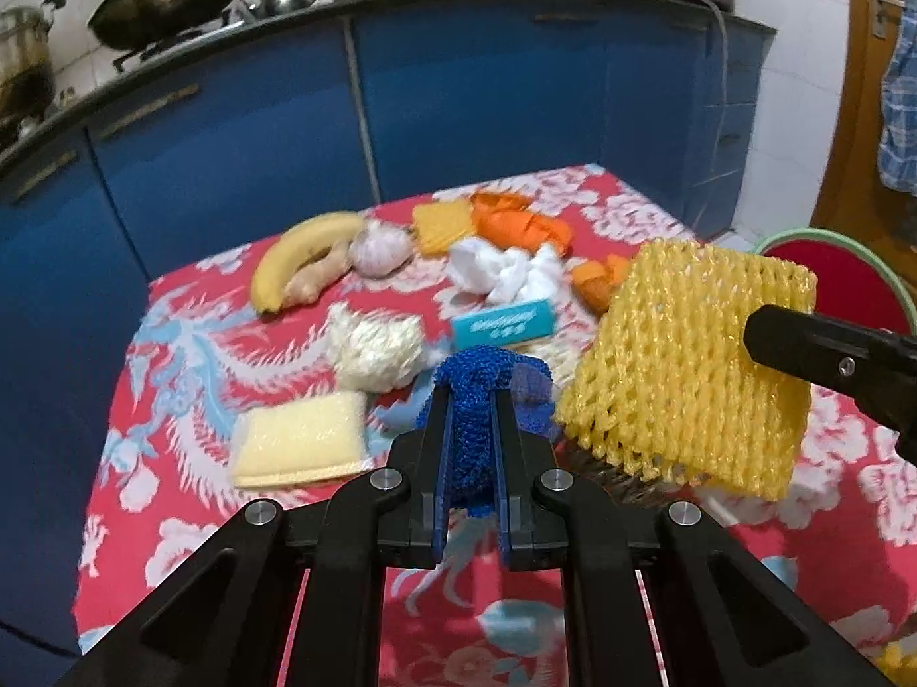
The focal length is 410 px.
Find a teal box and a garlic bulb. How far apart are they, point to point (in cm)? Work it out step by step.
Teal box: at (505, 324), depth ≈ 19.3 cm
Garlic bulb: at (379, 258), depth ≈ 33.0 cm
Offset in the image plane ≈ 10.3 cm
Depth offset = 33.0 - 19.3 = 13.7 cm
Straight-line distance = sqrt(offset in the image plane^2 + depth offset^2) = sqrt(10.3^2 + 13.7^2) = 17.1 cm
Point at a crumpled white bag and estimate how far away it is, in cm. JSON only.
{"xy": [373, 351], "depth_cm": 22.2}
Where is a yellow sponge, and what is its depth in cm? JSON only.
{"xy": [300, 443], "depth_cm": 20.1}
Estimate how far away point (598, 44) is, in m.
0.628
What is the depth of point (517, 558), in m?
0.063
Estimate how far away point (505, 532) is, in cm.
6.7
